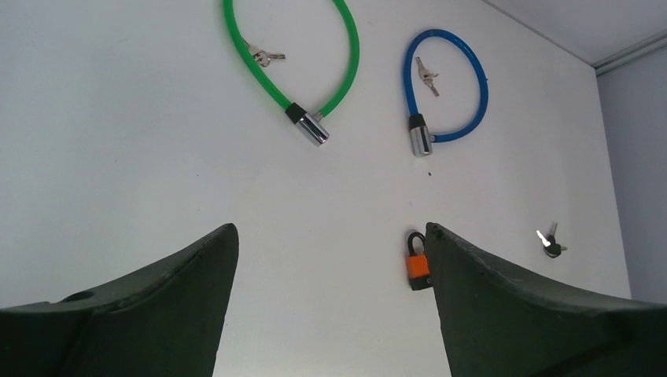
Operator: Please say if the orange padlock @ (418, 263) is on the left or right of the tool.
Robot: Confirmed: right.
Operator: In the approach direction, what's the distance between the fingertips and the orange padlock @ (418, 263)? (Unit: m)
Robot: 0.120 m from the fingertips.
